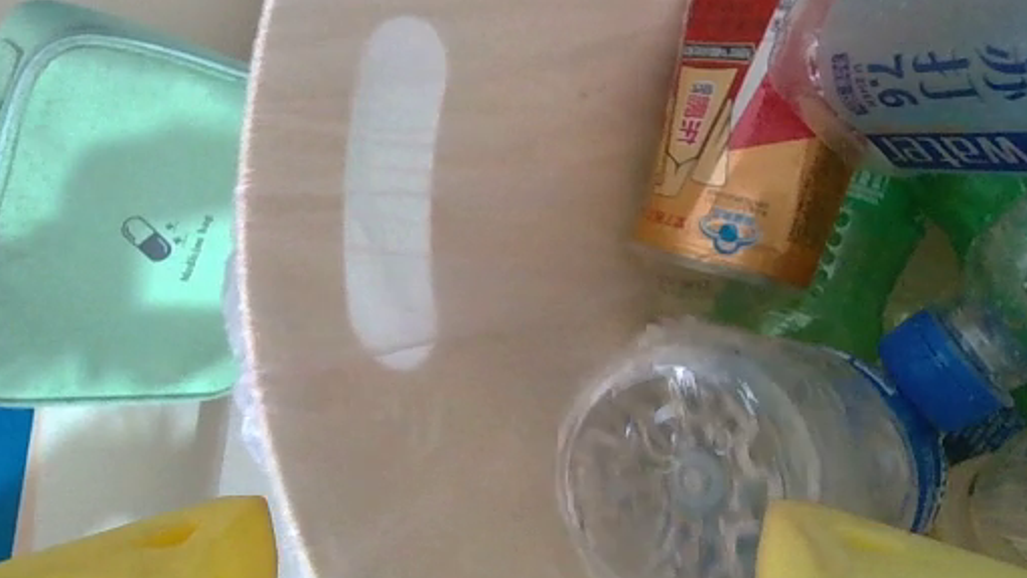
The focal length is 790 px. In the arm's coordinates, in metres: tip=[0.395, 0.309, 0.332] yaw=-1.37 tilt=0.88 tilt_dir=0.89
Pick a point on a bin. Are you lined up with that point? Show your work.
Bin: pixel (470, 33)
Going straight down, the gripper lands at: (746, 483)
Offset right in the picture: about -0.068 m
Offset up in the picture: about 0.109 m
Picture right, in the arm's axes = (cos(yaw), sin(yaw)) = (cos(-1.37), sin(-1.37)) = (0.199, -0.980)
Picture up, in the arm's axes = (-sin(yaw), cos(yaw)) = (0.980, 0.199)
Move = offset right * picture right + offset up * picture up = -0.068 * (0.199, -0.980) + 0.109 * (0.980, 0.199) = (0.093, 0.088) m
Goal = tip + move = (0.395, 0.309) + (0.093, 0.088) = (0.488, 0.397) m
Length of the move = sqrt(0.093^2 + 0.088^2) = 0.128 m
Lined up (within 0.02 m)? 0.128 >= 0.02, so no
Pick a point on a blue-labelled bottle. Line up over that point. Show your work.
Blue-labelled bottle: pixel (1013, 13)
Going straight down, the gripper lands at: (746, 483)
Offset right in the picture: about 0.049 m
Offset up in the picture: about 0.087 m
Picture right, in the arm's axes = (cos(yaw), sin(yaw)) = (cos(-1.37), sin(-1.37)) = (0.199, -0.980)
Picture up, in the arm's axes = (-sin(yaw), cos(yaw)) = (0.980, 0.199)
Move = offset right * picture right + offset up * picture up = 0.049 * (0.199, -0.980) + 0.087 * (0.980, 0.199) = (0.095, -0.031) m
Goal = tip + move = (0.395, 0.309) + (0.095, -0.031) = (0.490, 0.278) m
Length of the move = sqrt(0.095^2 + (-0.031)^2) = 0.100 m
Lined up before the move (within 0.02 m)? 0.100 >= 0.02, so no
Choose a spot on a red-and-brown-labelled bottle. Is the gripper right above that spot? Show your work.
Red-and-brown-labelled bottle: pixel (750, 166)
Going straight down, the gripper lands at: (746, 483)
Offset right in the picture: about -0.020 m
Offset up in the picture: about 0.081 m
Picture right, in the arm's axes = (cos(yaw), sin(yaw)) = (cos(-1.37), sin(-1.37)) = (0.199, -0.980)
Picture up, in the arm's axes = (-sin(yaw), cos(yaw)) = (0.980, 0.199)
Move = offset right * picture right + offset up * picture up = -0.020 * (0.199, -0.980) + 0.081 * (0.980, 0.199) = (0.075, 0.036) m
Goal = tip + move = (0.395, 0.309) + (0.075, 0.036) = (0.470, 0.345) m
Length of the move = sqrt(0.075^2 + 0.036^2) = 0.083 m
Lined up (within 0.02 m)? 0.083 >= 0.02, so no
